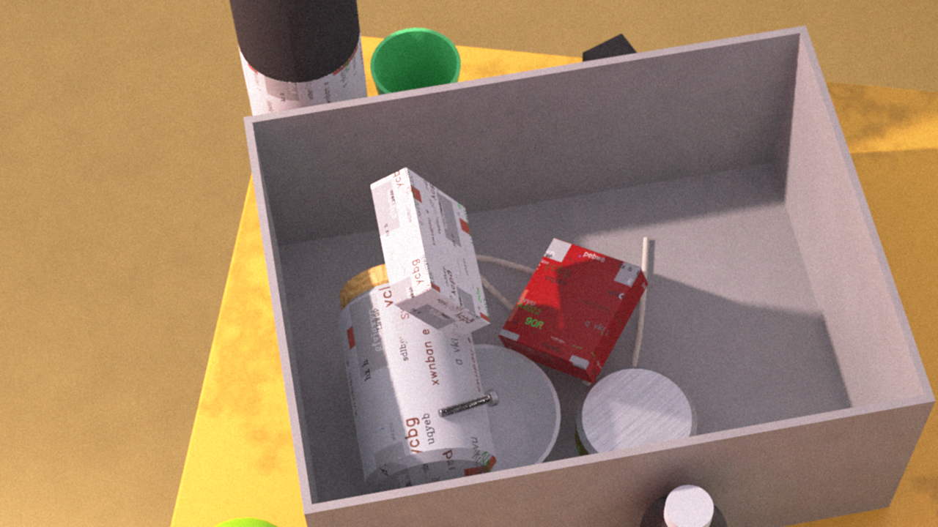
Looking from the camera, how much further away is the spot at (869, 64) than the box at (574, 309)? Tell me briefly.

Roughly 0.95 metres.

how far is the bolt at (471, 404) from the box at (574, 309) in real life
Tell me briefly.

About 0.14 metres.

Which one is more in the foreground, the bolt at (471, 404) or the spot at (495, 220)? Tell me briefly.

The bolt at (471, 404), it seems.

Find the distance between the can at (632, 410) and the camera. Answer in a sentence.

It's roughly 1.33 metres from the lens.

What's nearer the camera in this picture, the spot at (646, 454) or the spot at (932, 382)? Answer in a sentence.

The spot at (646, 454) sits closer.

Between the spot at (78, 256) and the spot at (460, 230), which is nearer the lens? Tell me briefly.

The spot at (460, 230).

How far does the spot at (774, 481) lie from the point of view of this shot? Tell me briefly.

Estimated at 1.26 metres.

